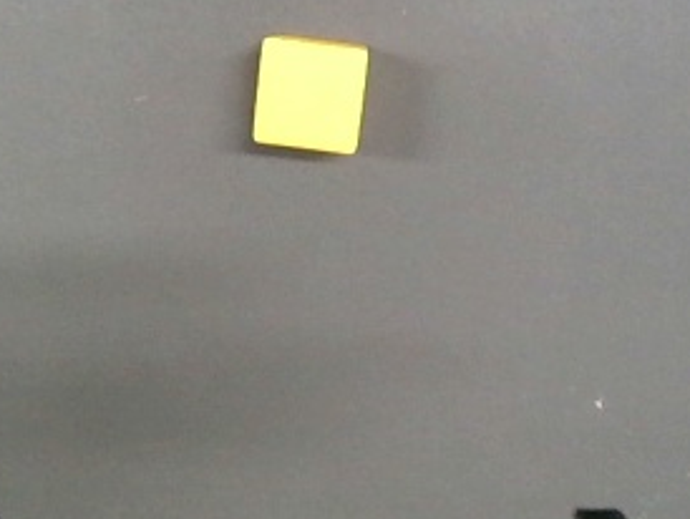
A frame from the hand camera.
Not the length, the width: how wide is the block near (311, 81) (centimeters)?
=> 4.9 centimeters wide.
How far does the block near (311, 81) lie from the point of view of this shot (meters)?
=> 0.456 meters from the camera.
